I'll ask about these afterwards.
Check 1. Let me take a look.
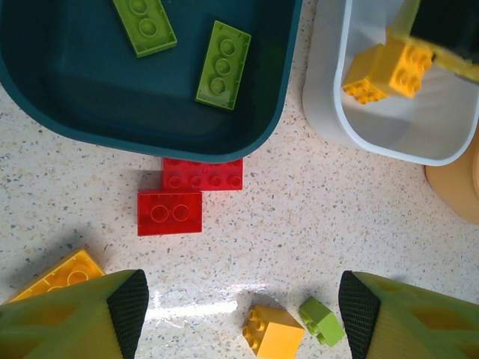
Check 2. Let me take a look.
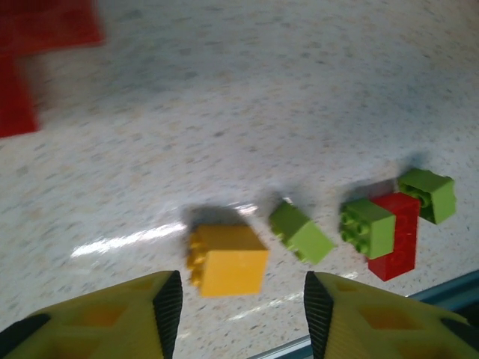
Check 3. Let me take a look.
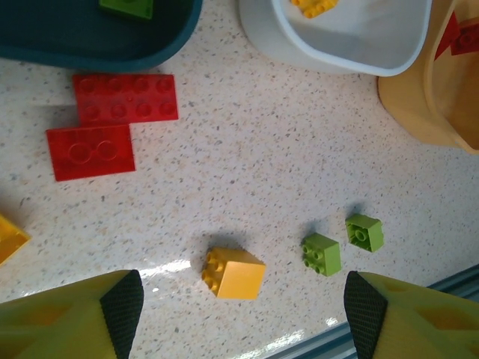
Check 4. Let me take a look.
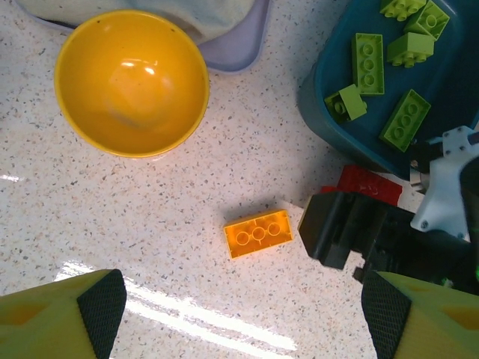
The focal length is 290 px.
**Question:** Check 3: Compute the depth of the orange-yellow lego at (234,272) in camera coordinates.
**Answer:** 23 centimeters

